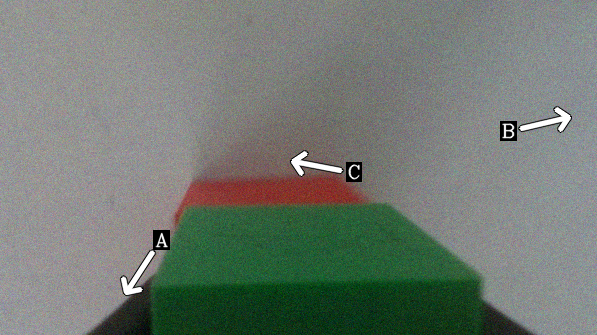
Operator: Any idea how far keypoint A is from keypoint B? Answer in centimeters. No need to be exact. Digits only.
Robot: 16
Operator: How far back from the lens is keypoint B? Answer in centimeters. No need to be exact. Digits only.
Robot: 18
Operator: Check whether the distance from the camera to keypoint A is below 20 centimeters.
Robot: Yes
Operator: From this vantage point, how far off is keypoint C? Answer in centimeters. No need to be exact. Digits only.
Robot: 17
